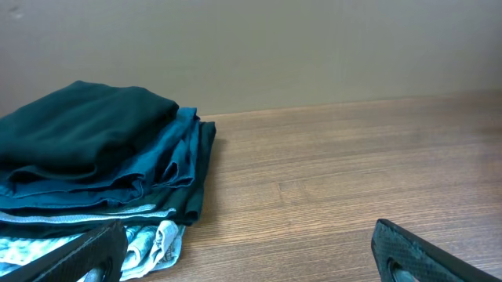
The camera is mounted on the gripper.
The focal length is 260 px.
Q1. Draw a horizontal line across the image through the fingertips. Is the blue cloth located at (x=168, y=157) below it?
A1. No.

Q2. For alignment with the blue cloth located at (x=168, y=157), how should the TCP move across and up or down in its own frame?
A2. The alignment correction needed for the blue cloth located at (x=168, y=157) in the tool frame is 0.104 meters left and 0.087 meters down.

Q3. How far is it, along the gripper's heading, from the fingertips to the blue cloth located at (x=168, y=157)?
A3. Looks like 0.207 meters.

